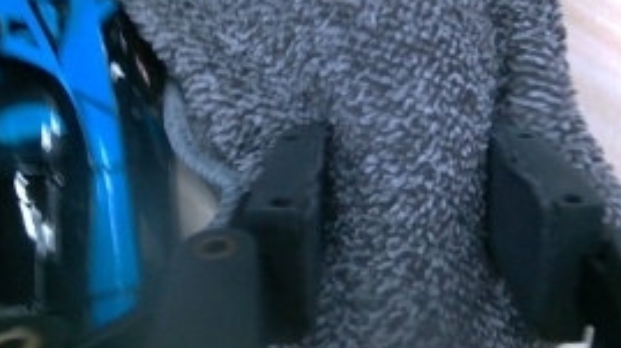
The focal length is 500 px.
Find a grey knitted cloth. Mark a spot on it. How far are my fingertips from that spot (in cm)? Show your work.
Where the fingertips would meet: at (399, 162), depth ≈ 11.2 cm
Grey knitted cloth: at (379, 31), depth ≈ 9.7 cm
Ahead = object depth - fingertip depth = 9.7 - 11.2 = -1.5 cm
Right of the fingertips ≈ -0.5 cm
Down from the fingertips ≈ -2.6 cm
Straight-line distance = √(ahead² + right² + down²) = √((-1.5)² + (-0.5)² + (-2.6)²) = 3.0 cm
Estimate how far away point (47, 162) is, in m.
0.097
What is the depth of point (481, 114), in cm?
9.6
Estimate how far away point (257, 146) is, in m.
0.095
